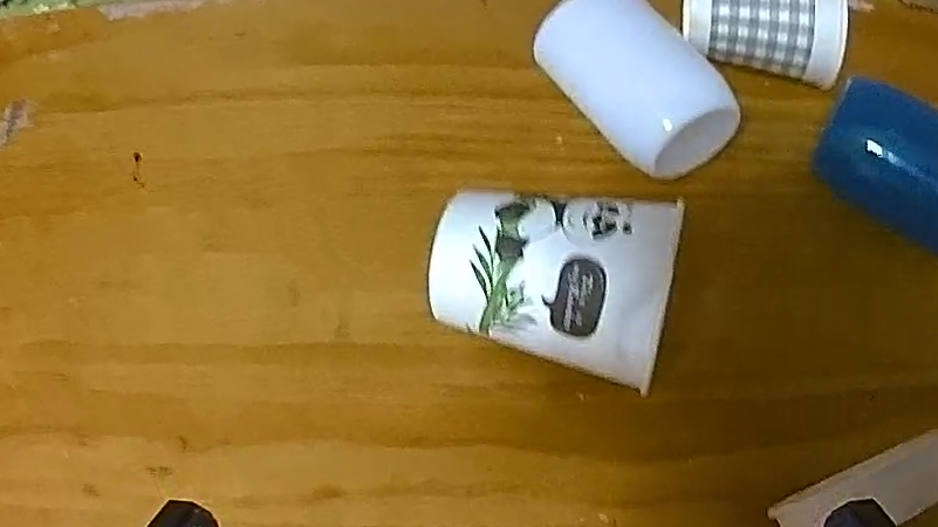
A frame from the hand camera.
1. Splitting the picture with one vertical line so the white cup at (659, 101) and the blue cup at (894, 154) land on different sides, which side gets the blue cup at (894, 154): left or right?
Right
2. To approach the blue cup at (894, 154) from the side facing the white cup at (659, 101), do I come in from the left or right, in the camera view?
Left
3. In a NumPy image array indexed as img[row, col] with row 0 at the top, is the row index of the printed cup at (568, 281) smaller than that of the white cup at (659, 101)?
No
